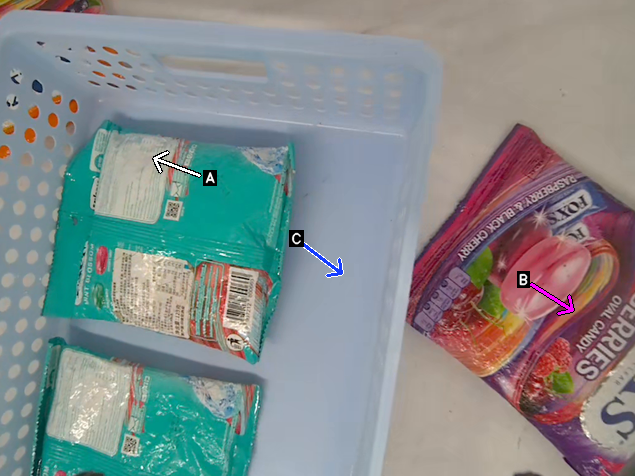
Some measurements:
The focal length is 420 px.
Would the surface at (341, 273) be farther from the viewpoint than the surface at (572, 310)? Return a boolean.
true
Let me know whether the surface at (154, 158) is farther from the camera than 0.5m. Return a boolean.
false
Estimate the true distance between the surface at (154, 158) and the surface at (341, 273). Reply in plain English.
Between the surface at (154, 158) and the surface at (341, 273), the distance is 0.143m.
